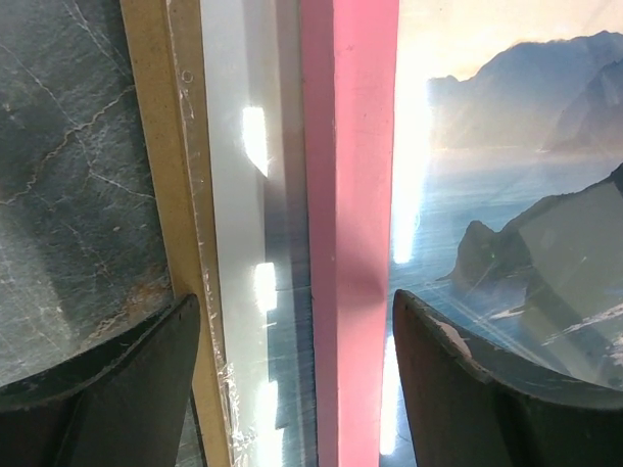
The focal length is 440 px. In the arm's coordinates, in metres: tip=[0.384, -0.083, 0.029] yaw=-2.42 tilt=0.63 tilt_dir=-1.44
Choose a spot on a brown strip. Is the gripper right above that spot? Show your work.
Brown strip: at (195, 270)
Going straight down, the gripper lands at: (277, 282)
Gap right in the picture: about -0.028 m
Gap up in the picture: about 0.010 m
Picture right, in the arm's axes = (cos(yaw), sin(yaw)) = (cos(-2.42), sin(-2.42)) = (-0.751, -0.661)
Picture up, in the arm's axes = (-sin(yaw), cos(yaw)) = (0.661, -0.751)
Move = gap right * picture right + gap up * picture up = -0.028 * (-0.751, -0.661) + 0.010 * (0.661, -0.751) = (0.028, 0.011) m
Target = tip + move = (0.384, -0.083) + (0.028, 0.011) = (0.412, -0.072) m
Distance to move = sqrt(0.028^2 + 0.011^2) = 0.030 m
Lined up (within 0.02 m)? 0.030 >= 0.02, so no
